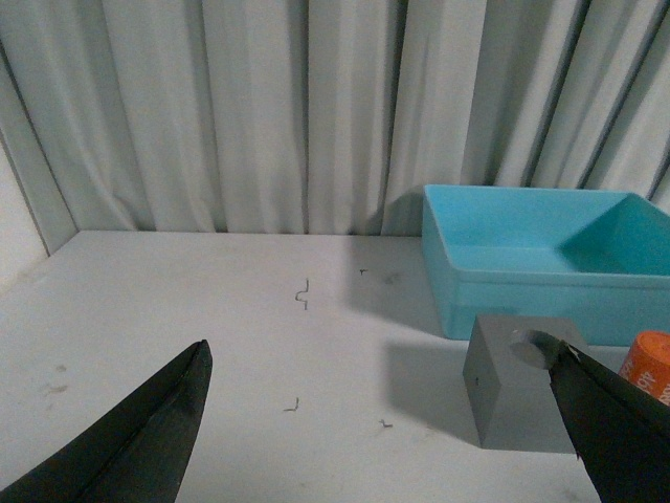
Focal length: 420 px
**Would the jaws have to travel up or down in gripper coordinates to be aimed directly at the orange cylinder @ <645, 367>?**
Down

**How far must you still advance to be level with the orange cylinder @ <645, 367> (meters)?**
0.184 meters

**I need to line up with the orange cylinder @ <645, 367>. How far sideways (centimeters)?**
Right by 25.9 centimeters

